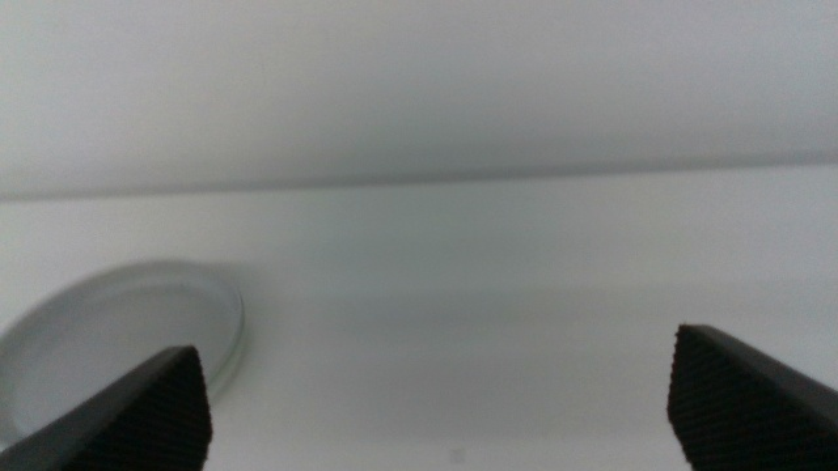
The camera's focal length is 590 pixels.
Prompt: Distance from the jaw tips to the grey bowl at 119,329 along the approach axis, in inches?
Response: About 12.2 inches

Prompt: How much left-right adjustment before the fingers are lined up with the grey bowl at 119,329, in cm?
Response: Left: 24.1 centimetres

